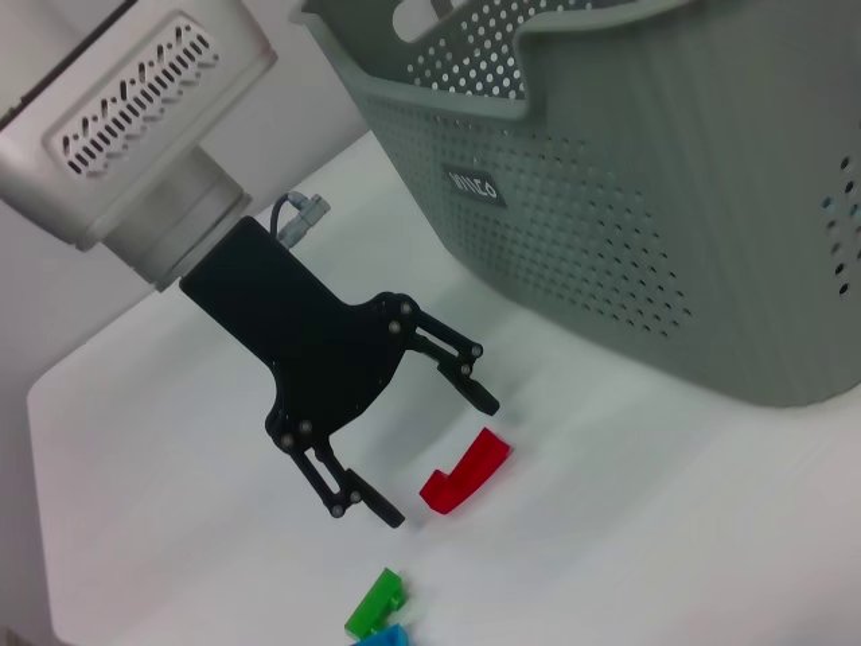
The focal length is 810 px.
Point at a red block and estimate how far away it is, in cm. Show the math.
Location: (467, 473)
Edges: (428, 504), (503, 440)
Apparent size = √((503 − 428)² + (504 − 440)²) = 99 px
Actual size ≈ 4.9 cm
Depth = focal length × actual size / apparent size = 810 × 4.9 / 99 = 40.1 cm
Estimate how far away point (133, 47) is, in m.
0.285
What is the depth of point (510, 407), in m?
0.444
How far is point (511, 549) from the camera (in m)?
0.373
